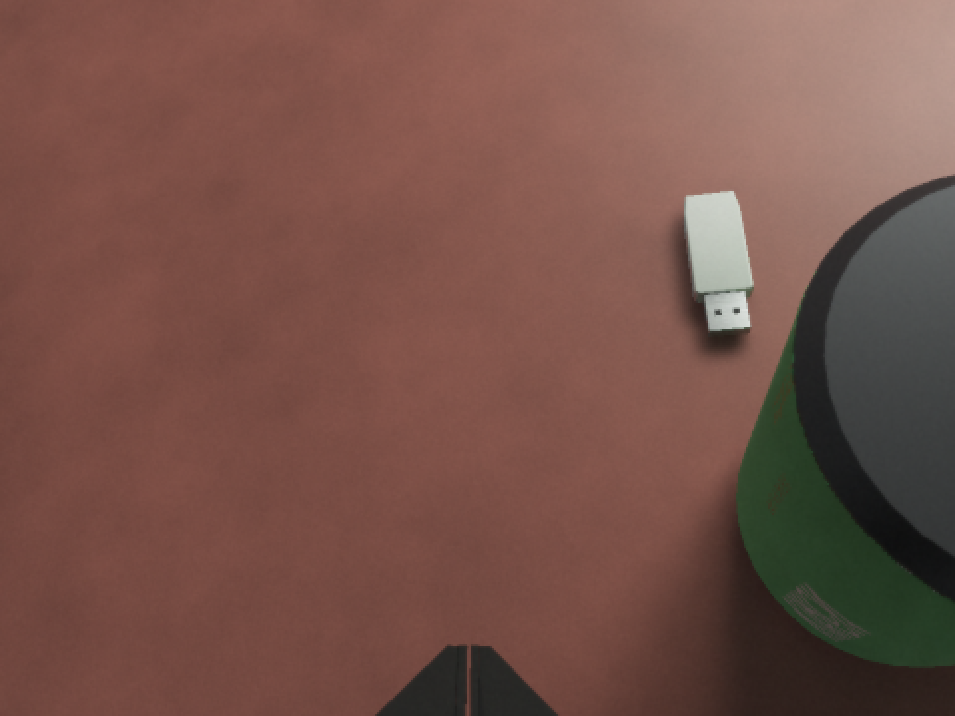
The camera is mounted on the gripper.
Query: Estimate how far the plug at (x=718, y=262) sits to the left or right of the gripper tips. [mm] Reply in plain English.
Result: Measured left/right from the fingertips, the plug at (x=718, y=262) sits 74 mm to the right.
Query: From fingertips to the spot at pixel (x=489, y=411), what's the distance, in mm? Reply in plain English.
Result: The distance separating the spot at pixel (x=489, y=411) from the fingertips is 100 mm.
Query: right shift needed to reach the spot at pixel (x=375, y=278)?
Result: No
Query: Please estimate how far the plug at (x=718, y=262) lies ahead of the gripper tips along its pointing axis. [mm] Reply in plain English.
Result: The axial distance from the jaws to the plug at (x=718, y=262) is 92 mm.
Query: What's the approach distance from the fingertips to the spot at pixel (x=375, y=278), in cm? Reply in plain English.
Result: The spot at pixel (x=375, y=278) lies ahead of the gripper tips, along the gripper axis, by 12.3 cm.
